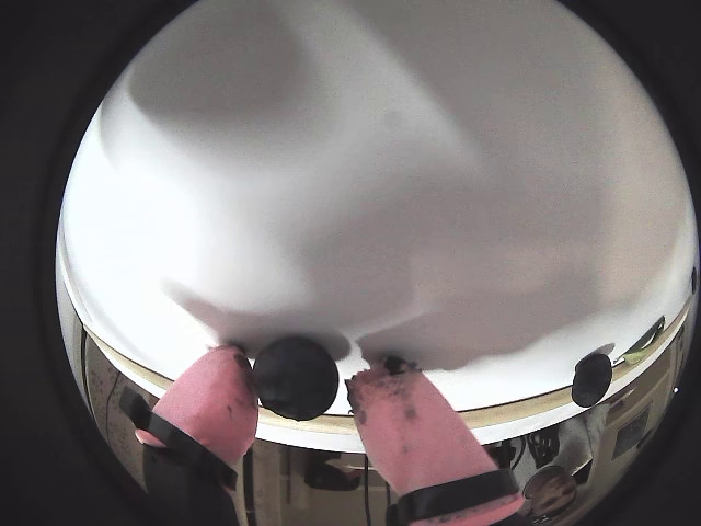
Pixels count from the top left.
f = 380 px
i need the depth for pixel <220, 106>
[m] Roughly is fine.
Estimated at 0.09 metres.
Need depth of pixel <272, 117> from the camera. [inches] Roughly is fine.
Looks like 4 inches.
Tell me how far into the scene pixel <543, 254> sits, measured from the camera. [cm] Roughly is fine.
The depth is 11 centimetres.
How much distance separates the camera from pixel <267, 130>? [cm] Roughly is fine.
Maybe 10 centimetres.
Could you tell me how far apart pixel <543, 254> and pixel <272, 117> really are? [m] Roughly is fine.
About 0.09 metres.
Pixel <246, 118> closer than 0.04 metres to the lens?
No
